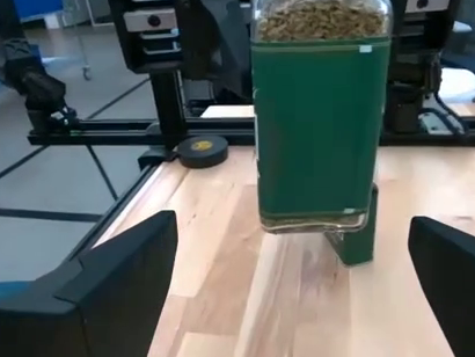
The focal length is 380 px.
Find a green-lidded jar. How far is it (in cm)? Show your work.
Pixel: (321, 26)
Opposite edges: (254, 95), (385, 89)
Size in pixels = sqrt((385 - 254)**2 + (95 - 89)**2) = 131 px
True size ~ 4.1 cm
Distance from the camera = focal length * true size / size in pixels = 380 * 4.1 / 131 = 11.9 cm
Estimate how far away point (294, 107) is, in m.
0.119
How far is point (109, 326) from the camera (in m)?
0.069
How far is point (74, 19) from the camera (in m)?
4.995
